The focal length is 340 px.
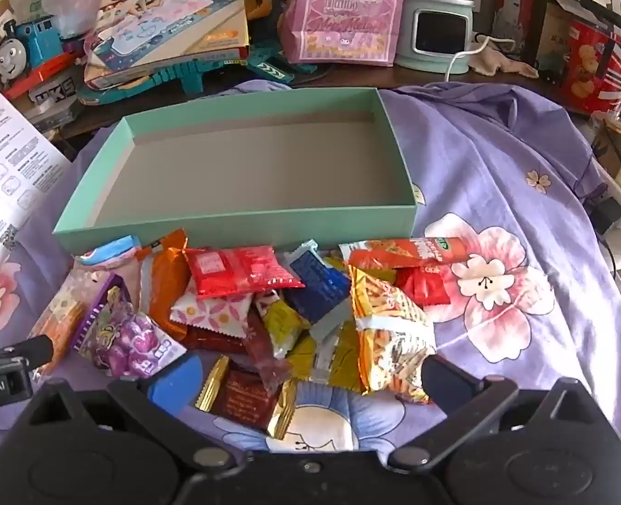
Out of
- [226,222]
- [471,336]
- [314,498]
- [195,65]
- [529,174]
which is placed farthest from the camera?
[195,65]

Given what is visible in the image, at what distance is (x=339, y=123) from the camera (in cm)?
46.5

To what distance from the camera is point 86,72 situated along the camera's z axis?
46.6 centimetres

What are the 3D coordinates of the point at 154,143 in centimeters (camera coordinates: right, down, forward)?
(-24.3, -17.4, 47.5)

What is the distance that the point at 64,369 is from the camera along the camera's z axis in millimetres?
255

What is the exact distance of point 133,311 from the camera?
0.808 feet

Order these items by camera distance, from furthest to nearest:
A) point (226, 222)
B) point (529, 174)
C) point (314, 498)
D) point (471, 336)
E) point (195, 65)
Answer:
point (195, 65), point (529, 174), point (226, 222), point (471, 336), point (314, 498)

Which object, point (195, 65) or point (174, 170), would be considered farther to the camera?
point (195, 65)

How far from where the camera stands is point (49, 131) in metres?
0.552

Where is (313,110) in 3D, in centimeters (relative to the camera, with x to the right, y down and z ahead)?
(0.4, -20.2, 45.4)

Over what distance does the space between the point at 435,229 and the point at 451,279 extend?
6.2cm

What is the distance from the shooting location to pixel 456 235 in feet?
1.092

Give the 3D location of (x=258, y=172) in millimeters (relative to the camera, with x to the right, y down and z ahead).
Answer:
(-63, -98, 404)

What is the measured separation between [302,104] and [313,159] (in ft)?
0.324

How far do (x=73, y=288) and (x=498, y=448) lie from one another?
0.353 meters

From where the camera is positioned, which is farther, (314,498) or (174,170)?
(174,170)

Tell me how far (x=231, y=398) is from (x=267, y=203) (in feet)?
0.692

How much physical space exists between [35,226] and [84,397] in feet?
1.544

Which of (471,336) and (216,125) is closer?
(471,336)

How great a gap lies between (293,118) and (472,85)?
31.4cm

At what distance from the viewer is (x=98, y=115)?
0.571 m

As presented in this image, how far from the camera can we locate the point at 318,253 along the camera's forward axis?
0.328m

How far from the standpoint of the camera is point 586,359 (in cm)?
23.7
